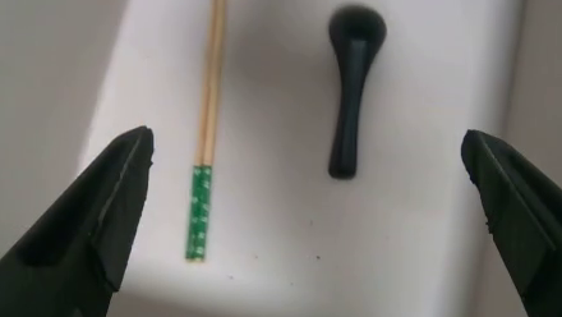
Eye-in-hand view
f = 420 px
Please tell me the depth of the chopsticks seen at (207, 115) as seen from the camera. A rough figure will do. 13 inches
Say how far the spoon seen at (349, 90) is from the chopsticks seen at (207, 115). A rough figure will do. 5 inches
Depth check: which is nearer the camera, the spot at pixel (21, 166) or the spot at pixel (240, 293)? the spot at pixel (21, 166)
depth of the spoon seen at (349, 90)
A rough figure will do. 13 inches
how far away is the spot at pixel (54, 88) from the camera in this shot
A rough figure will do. 11 inches
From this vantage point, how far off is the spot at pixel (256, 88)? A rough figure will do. 14 inches
